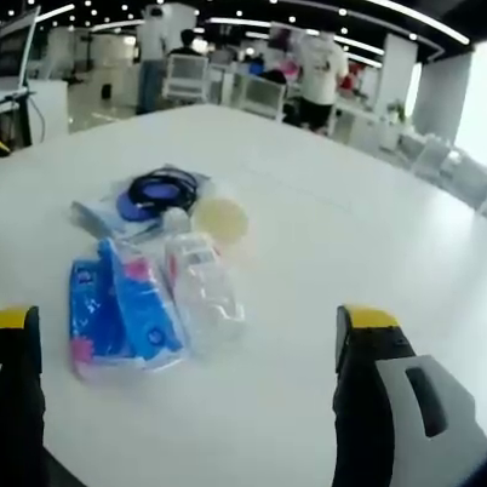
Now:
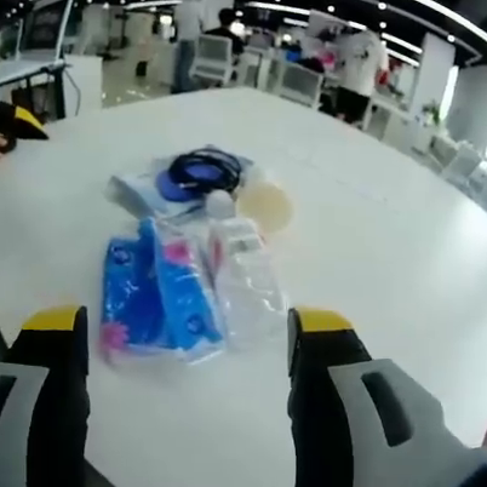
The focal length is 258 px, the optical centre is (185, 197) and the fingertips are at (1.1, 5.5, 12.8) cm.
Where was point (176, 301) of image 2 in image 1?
[136, 314]
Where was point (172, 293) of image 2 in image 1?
[132, 308]
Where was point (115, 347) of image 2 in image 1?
[82, 360]
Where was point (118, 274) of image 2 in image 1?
[82, 293]
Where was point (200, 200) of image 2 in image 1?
[158, 219]
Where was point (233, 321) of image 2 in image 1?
[192, 331]
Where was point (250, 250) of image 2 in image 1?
[203, 262]
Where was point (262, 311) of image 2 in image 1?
[217, 320]
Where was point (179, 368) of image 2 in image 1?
[142, 377]
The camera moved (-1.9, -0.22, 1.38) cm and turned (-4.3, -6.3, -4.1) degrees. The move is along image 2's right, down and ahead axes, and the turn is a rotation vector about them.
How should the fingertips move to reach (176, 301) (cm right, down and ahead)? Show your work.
In image 1: (136, 314)
Lens distortion: too large to triangulate
Depth ≈ 20.4 cm
Right of the camera ≈ -0.8 cm
Down from the camera ≈ 8.7 cm
Offset = (right, down, depth) - fingertips = (-0.8, 8.7, 20.4) - (1.1, 5.5, 12.8) = (-1.9, 3.2, 7.6) cm
Between the fingers? no
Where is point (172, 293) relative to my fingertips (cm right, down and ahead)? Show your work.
In image 1: (132, 308)
Lens distortion: too large to triangulate
Depth ≈ 20.7 cm
Right of the camera ≈ -1.1 cm
Down from the camera ≈ 8.1 cm
Offset = (right, down, depth) - fingertips = (-1.1, 8.1, 20.7) - (1.1, 5.5, 12.8) = (-2.2, 2.6, 7.9) cm
Between the fingers? no
